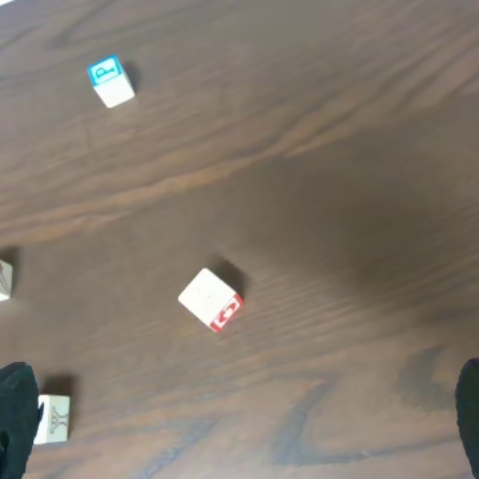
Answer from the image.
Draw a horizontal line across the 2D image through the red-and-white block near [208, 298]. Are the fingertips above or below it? below
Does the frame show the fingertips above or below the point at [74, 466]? above
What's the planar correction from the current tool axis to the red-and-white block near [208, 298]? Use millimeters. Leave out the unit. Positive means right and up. [-24, -91]
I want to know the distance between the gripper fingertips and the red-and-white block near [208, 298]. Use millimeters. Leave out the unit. 206
